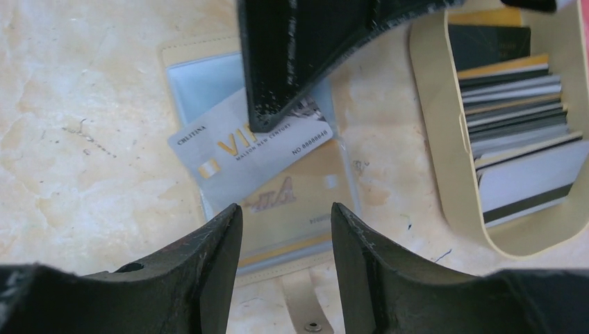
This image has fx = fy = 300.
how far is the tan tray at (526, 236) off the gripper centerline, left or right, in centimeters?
17 centimeters to the right
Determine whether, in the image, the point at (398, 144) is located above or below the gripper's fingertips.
Above
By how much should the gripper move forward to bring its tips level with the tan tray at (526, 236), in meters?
~0.02 meters
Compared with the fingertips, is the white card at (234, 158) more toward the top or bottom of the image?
Top
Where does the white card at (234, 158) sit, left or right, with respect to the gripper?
Left
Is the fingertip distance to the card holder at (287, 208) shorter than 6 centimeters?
Yes
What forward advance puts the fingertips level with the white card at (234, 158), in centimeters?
~4 centimeters
